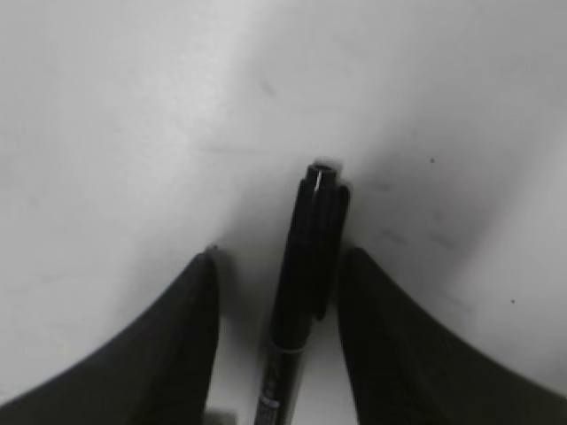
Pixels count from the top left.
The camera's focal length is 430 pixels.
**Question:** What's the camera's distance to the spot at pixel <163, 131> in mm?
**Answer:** Approx. 100 mm.

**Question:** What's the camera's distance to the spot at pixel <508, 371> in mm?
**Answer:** Approx. 68 mm.

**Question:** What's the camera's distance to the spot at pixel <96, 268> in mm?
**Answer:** Approx. 112 mm.

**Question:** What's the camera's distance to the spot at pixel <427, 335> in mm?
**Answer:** Approx. 79 mm.

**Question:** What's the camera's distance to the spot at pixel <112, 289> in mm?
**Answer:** Approx. 113 mm.

